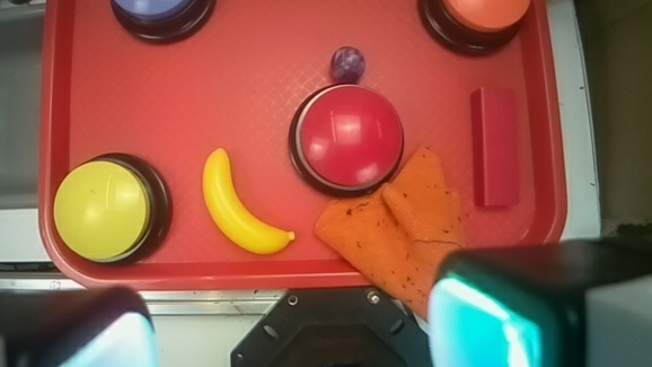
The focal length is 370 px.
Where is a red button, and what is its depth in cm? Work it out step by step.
Location: (350, 138)
Opposite edges: (292, 139), (403, 139)
Span in pixels = 403 - 292 = 111 px
Actual span ≈ 8.1 cm
Depth = focal length × actual span / span in pixels = 370 × 8.1 / 111 = 27.0 cm
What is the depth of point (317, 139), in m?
0.27
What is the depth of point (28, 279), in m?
0.28
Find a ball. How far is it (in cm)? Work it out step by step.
Location: (345, 63)
Opposite edges: (331, 65), (364, 65)
Span in pixels = 364 - 331 = 33 px
Actual span ≈ 2.5 cm
Depth = focal length × actual span / span in pixels = 370 × 2.5 / 33 = 28.0 cm
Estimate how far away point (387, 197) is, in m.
0.26
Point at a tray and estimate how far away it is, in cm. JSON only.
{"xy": [272, 36], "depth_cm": 29.8}
